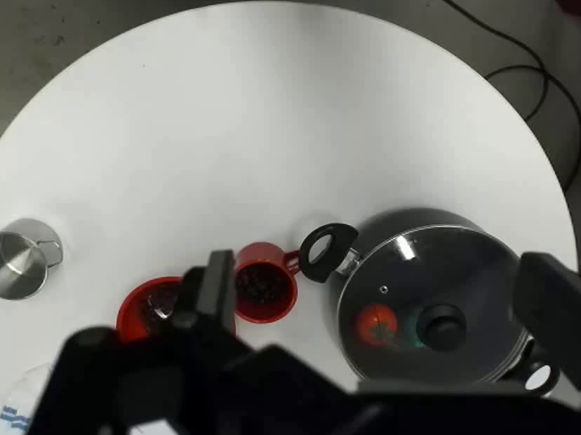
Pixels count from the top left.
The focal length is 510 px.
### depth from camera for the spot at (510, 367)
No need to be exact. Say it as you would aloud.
Twenty-nine inches.

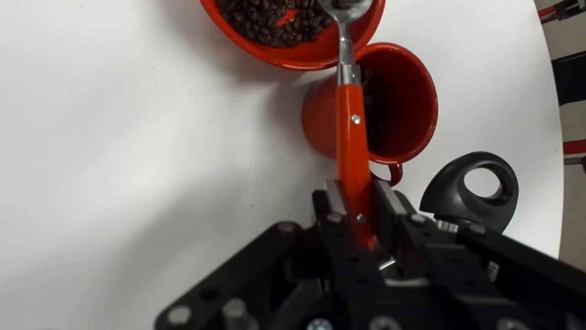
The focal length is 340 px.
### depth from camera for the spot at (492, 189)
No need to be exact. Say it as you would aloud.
Sixteen inches.

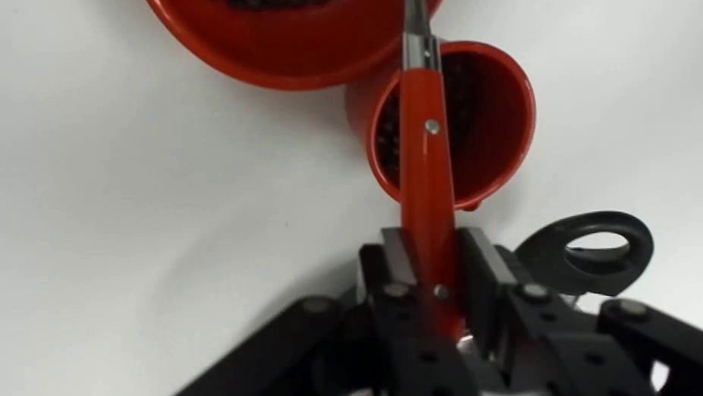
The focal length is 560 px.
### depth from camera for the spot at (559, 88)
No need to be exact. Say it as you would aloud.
Fifteen inches.

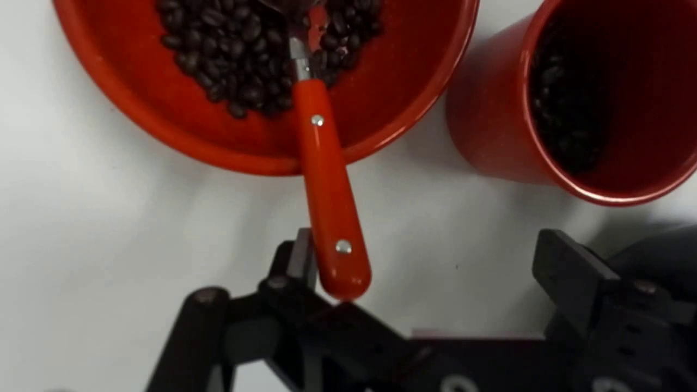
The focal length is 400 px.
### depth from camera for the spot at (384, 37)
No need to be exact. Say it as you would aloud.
Eight inches.

